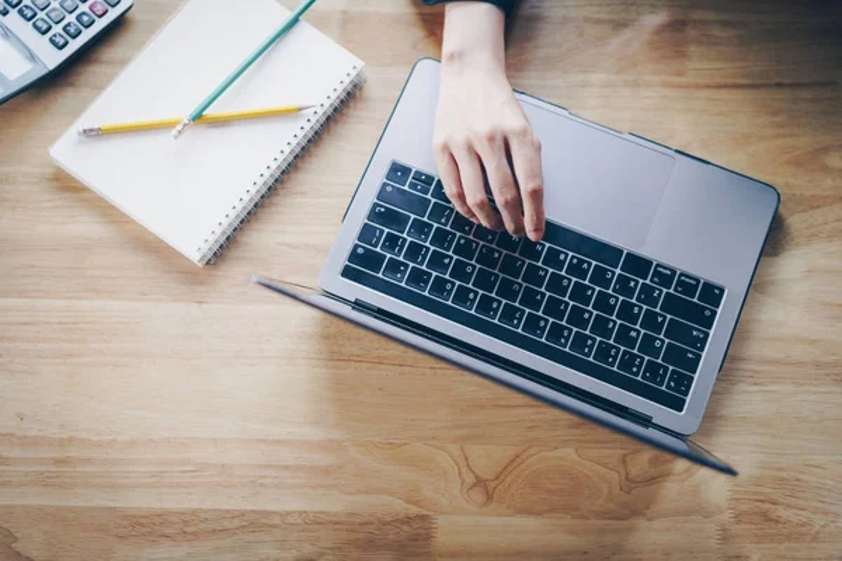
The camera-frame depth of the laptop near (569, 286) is 69.2 cm.
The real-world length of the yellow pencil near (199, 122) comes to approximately 18.6 cm.
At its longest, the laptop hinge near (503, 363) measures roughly 24.7 cm.
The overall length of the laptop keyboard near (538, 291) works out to 26.7 cm.
